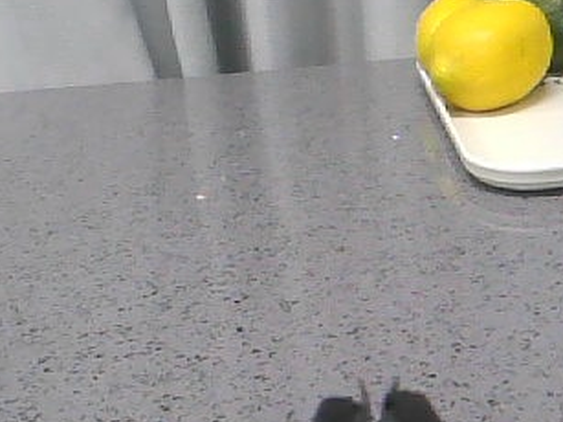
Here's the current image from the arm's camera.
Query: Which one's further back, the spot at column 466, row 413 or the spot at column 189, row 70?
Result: The spot at column 189, row 70
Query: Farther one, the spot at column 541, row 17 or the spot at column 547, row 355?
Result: The spot at column 541, row 17
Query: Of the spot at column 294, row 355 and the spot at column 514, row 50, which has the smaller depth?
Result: The spot at column 294, row 355
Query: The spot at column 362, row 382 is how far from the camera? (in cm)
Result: 28.1 cm
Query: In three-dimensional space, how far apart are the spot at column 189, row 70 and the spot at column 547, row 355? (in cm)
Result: 48.2 cm
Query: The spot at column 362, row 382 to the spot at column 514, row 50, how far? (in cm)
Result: 28.4 cm
